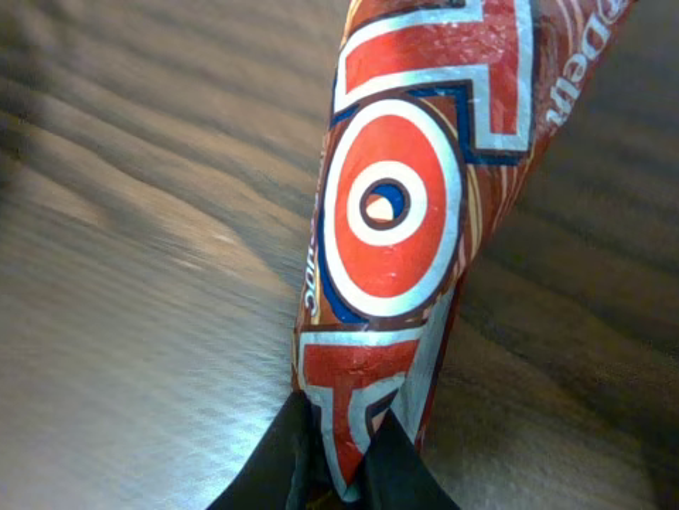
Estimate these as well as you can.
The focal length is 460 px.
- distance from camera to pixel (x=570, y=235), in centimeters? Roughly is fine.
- Roughly 11 cm
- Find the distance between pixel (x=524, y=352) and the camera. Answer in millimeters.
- Roughly 110 mm
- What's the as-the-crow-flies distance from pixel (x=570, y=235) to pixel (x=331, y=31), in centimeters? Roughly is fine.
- Roughly 8 cm
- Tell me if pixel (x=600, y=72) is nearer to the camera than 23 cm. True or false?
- True
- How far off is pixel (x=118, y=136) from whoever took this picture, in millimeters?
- Roughly 129 mm
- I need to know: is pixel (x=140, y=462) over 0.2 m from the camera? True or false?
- False
